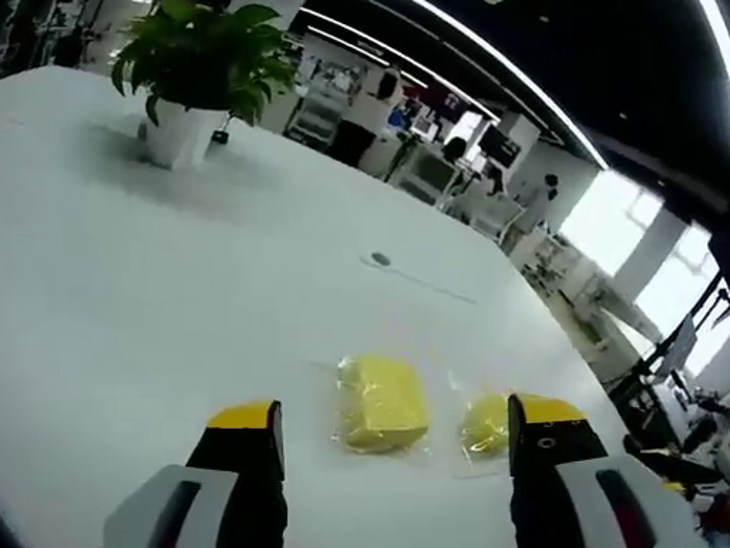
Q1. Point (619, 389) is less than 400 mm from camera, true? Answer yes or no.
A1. no

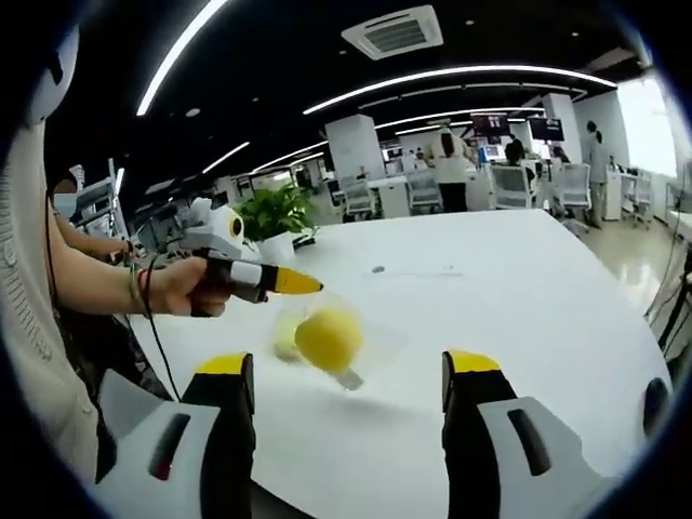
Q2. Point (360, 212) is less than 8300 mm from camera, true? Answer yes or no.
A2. yes

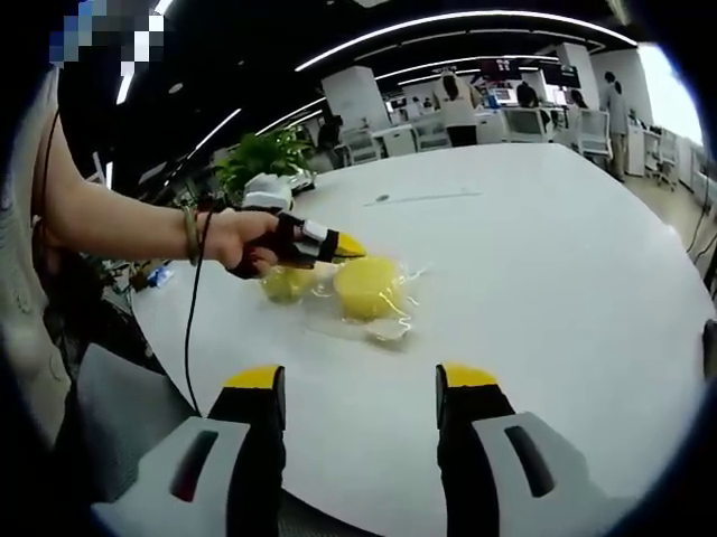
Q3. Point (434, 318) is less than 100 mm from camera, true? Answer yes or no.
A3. no

